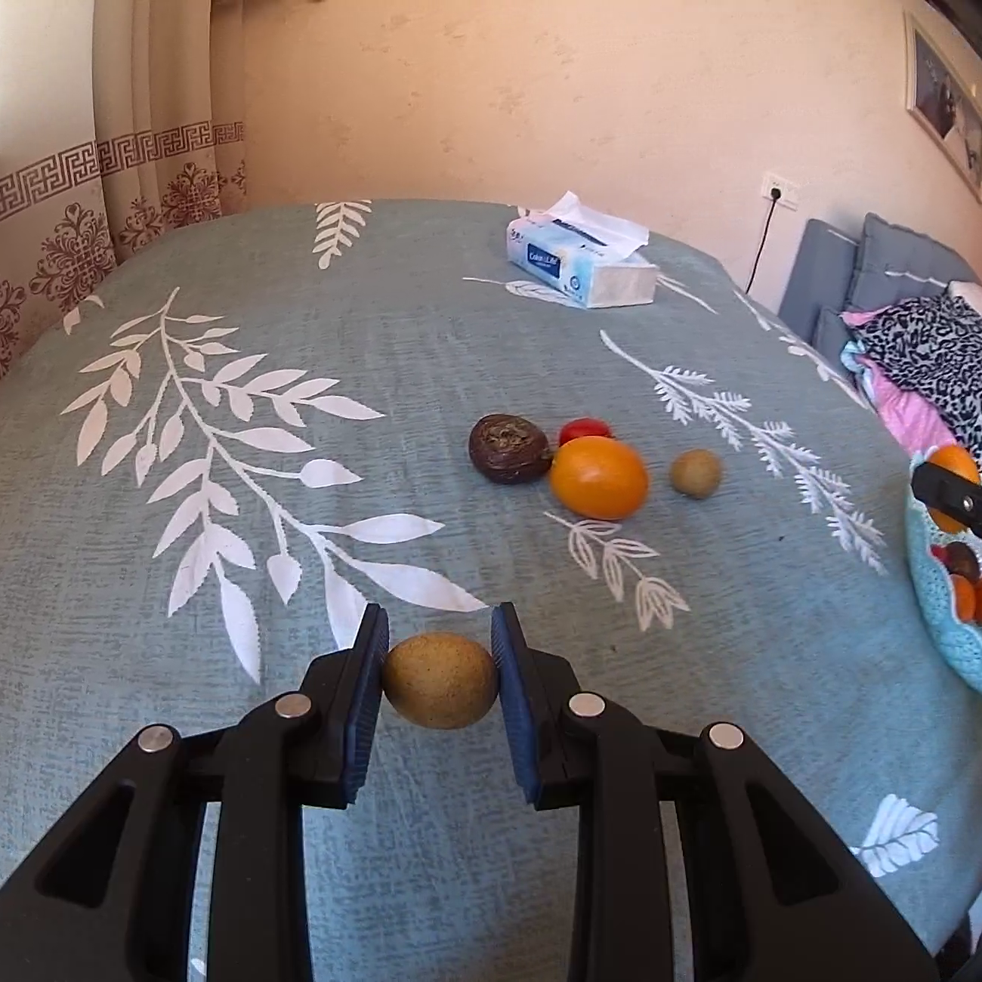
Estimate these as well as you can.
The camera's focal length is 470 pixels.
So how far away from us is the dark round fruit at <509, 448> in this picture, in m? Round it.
0.21 metres from the camera.
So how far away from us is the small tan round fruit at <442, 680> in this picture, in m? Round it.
0.10 metres from the camera.
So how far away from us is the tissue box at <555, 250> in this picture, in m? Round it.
0.36 metres from the camera.
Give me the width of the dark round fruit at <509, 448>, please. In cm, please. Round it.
Roughly 4 centimetres.
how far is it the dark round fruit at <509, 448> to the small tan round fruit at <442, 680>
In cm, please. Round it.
Somewhere around 13 centimetres.
